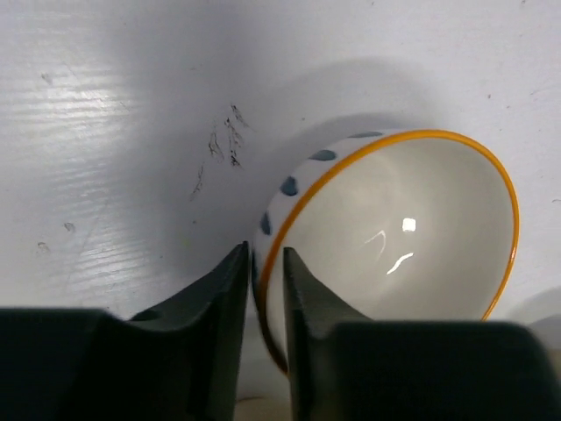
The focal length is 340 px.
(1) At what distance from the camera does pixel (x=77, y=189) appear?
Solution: 12.9 centimeters
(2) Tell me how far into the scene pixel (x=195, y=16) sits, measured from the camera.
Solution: 12.3 centimeters
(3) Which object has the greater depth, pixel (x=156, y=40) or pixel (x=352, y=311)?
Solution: Pixel (x=156, y=40)
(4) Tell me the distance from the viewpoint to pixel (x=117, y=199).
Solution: 13.5 centimeters
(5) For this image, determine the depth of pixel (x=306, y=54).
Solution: 13.9 centimeters
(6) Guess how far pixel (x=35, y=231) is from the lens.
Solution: 13.0 centimeters
